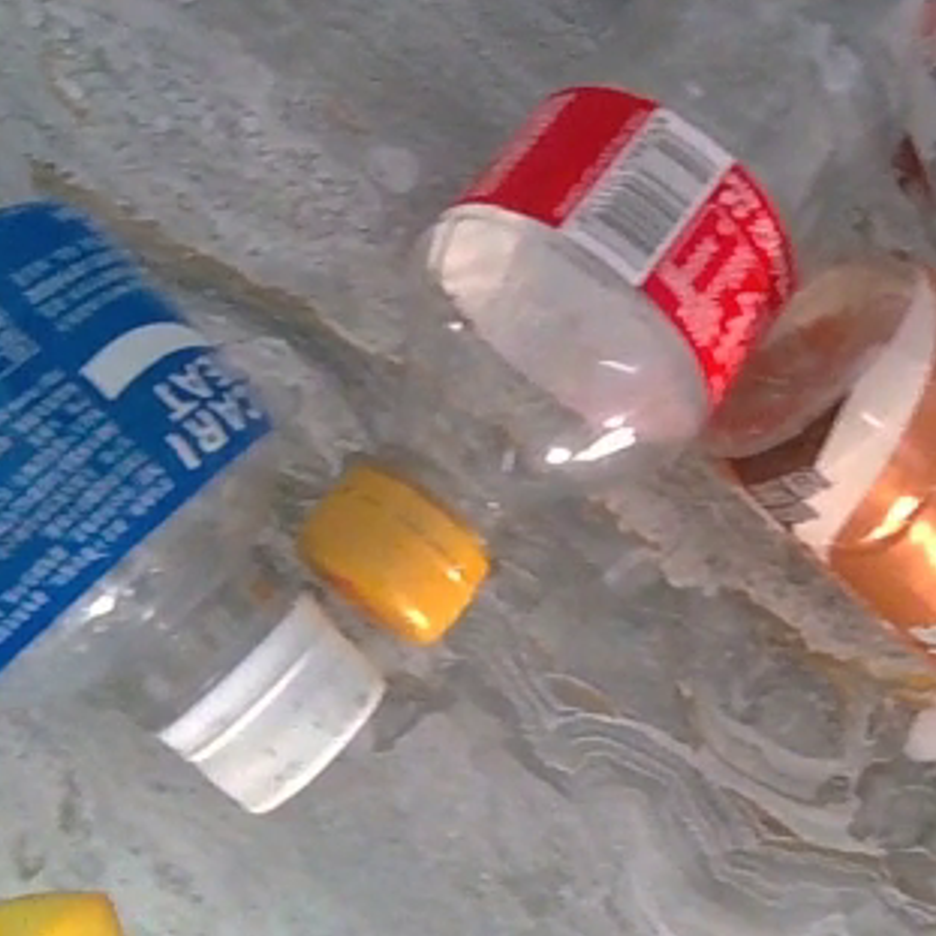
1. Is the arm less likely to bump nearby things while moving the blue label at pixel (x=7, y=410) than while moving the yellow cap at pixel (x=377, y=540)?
no
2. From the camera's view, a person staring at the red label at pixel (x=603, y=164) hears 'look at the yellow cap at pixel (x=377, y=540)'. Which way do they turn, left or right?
left
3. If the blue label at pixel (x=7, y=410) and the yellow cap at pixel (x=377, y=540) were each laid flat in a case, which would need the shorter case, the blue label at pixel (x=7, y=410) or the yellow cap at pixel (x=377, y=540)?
the yellow cap
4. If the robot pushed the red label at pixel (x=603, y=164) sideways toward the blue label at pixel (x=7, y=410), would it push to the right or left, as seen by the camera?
left
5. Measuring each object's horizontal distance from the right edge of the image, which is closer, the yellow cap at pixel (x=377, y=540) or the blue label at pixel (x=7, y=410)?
the yellow cap
